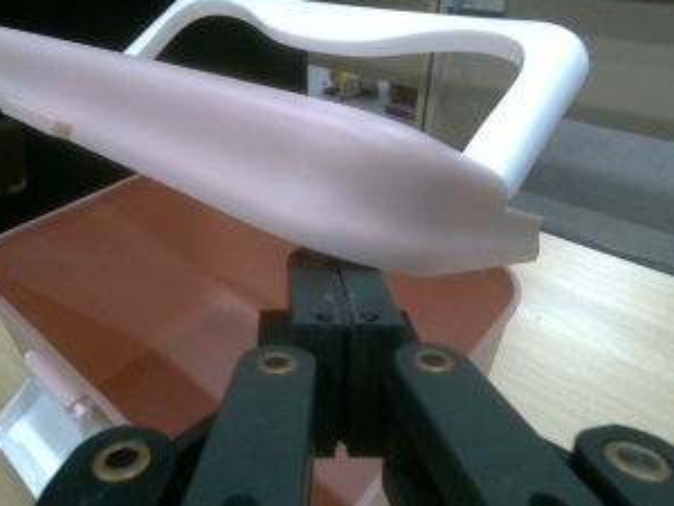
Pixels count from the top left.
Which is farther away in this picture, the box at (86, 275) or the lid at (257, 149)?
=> The box lies farther out.
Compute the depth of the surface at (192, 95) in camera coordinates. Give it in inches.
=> 3.3 in or so.
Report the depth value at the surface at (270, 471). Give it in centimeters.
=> The camera is 5.0 cm from the surface at (270, 471).
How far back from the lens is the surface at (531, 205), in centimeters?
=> Maybe 171.6 cm.
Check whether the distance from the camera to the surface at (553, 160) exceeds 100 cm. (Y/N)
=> Y
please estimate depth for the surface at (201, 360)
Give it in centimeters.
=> 33.0 cm.
